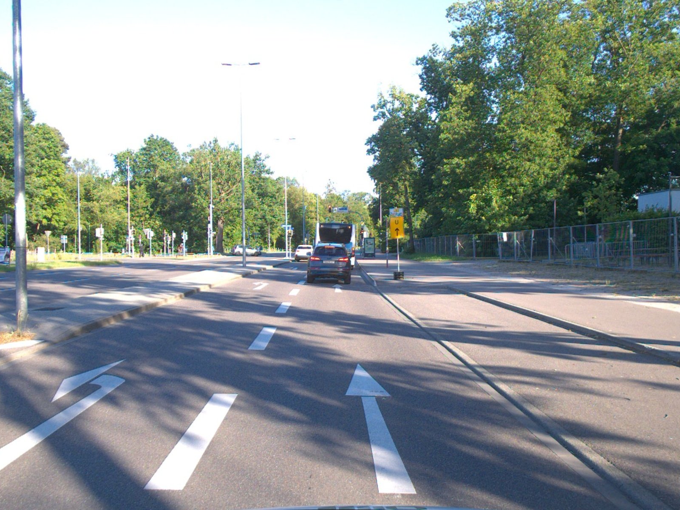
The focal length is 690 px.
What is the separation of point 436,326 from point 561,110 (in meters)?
46.1

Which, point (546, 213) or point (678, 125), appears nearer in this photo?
point (546, 213)

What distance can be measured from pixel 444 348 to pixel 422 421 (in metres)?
4.70

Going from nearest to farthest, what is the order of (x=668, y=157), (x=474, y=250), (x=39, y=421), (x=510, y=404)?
1. (x=39, y=421)
2. (x=510, y=404)
3. (x=474, y=250)
4. (x=668, y=157)

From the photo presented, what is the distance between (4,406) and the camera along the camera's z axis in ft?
21.8

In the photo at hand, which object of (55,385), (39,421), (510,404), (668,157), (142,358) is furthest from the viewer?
(668,157)

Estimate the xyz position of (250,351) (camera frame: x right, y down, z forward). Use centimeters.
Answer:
(-135, 139, 1035)

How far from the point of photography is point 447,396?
7.38 m

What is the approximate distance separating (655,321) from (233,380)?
26.4ft

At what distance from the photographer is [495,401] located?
23.6ft

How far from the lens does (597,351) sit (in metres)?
9.83

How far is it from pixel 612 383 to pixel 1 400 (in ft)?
21.4

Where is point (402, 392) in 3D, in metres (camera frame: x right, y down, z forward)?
(0.69, 1.43, 7.51)

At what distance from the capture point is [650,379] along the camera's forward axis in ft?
25.4

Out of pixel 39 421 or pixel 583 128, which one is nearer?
pixel 39 421

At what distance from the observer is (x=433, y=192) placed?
70.6 metres

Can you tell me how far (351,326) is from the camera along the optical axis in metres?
14.0

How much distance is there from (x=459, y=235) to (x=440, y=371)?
5200 cm

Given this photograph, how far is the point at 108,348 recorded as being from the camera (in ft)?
34.1

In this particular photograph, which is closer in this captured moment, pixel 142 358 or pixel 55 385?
pixel 55 385

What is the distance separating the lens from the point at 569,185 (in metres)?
61.0

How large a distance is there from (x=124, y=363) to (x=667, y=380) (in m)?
6.66

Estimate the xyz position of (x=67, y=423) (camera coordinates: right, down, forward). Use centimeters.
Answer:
(-238, 140, 598)
